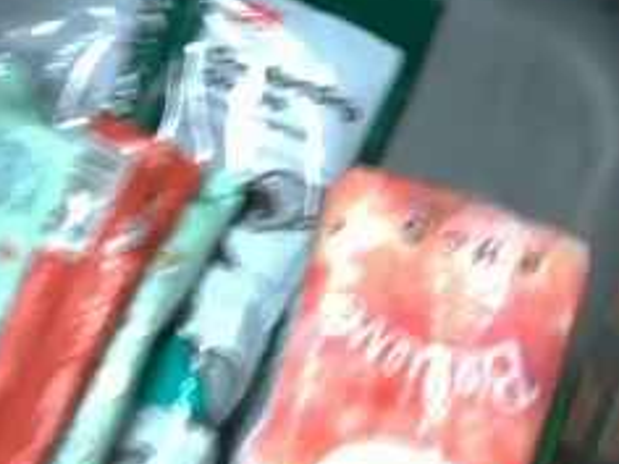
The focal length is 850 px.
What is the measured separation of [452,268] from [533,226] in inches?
0.72

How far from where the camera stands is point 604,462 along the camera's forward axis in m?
0.22

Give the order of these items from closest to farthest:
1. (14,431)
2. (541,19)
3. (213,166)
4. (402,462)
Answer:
(402,462), (14,431), (213,166), (541,19)

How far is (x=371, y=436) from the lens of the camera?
16.0 centimetres

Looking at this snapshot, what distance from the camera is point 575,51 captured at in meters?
0.28

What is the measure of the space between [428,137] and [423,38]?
3.1 cm

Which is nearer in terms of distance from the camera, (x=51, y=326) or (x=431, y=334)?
(x=431, y=334)

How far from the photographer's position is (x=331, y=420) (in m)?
0.16

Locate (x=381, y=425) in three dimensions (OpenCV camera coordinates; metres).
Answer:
(0.014, 0.037, 0.160)

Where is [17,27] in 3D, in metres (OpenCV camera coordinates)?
(-0.089, -0.062, 0.267)

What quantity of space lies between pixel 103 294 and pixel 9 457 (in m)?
0.05

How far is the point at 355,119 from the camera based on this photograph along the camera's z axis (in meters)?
0.26

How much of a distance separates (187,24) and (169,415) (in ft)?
0.39

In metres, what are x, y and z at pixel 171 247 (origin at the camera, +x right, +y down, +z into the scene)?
(-0.038, 0.005, 0.239)

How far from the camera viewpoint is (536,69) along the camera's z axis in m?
0.28

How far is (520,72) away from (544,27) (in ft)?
0.05

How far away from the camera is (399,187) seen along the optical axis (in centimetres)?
16.5

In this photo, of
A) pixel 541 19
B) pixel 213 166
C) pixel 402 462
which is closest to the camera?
pixel 402 462

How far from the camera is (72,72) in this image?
26.3cm

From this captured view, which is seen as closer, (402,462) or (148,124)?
(402,462)

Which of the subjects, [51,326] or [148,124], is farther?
[148,124]

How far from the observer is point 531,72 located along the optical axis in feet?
0.91
